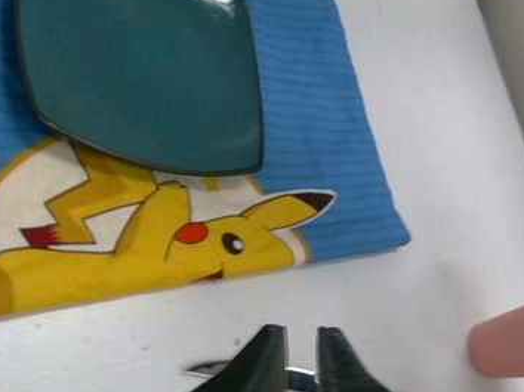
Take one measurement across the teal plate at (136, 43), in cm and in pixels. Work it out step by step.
True size ≈ 18.1 cm
Opposite edges: (15, 2), (259, 97)
Size in pixels = √((259 - 15)² + (97 - 2)²) = 262 px
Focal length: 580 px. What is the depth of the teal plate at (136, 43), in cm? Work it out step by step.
Distance from the camera = focal length · true size / size in pixels = 580 · 18.1 / 262 = 40.1 cm
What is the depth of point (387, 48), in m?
0.663
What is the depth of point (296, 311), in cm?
46.4
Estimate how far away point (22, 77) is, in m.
0.346
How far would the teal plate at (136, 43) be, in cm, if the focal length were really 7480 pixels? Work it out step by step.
Distance from the camera = focal length · true size / size in pixels = 7480 · 18.1 / 262 = 516.7 cm
